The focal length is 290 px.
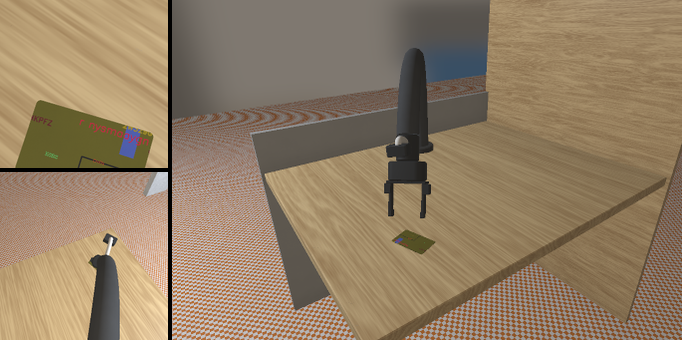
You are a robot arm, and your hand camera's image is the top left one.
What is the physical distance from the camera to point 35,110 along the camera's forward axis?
207 mm

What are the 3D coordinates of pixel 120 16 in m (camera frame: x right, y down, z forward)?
(0.027, -0.050, 0.218)

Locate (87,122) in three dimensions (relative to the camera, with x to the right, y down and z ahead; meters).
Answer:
(0.002, 0.027, 0.201)

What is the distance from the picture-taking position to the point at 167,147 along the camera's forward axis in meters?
0.19

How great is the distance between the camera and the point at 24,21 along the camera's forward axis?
0.740 feet

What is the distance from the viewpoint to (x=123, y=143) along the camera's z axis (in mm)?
195

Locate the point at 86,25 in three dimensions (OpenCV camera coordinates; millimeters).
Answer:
(1, -44, 219)

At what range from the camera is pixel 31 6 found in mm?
228

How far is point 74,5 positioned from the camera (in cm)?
22.4

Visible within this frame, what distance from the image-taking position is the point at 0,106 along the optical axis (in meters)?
0.21

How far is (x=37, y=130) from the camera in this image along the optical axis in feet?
0.67

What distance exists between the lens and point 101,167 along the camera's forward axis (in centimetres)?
19.3
